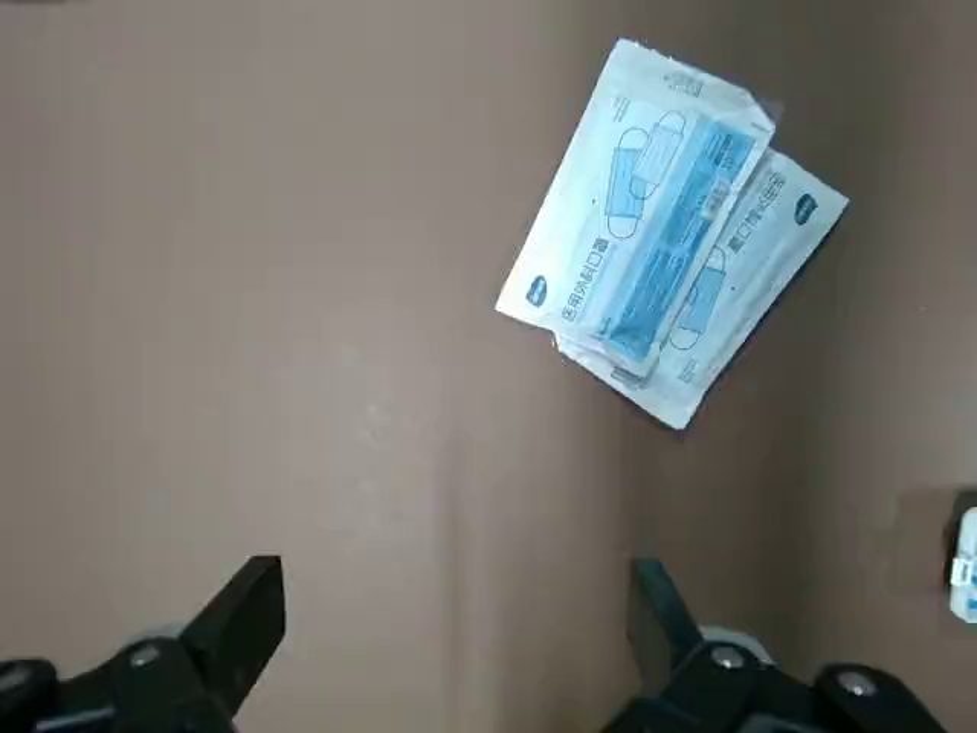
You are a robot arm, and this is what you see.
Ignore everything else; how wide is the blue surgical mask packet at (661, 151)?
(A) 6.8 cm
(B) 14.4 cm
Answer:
(B)
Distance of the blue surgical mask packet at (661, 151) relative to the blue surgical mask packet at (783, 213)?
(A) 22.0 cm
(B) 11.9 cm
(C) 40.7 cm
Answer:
(B)
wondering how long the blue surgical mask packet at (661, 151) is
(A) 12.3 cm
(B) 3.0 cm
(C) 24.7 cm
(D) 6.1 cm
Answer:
(C)
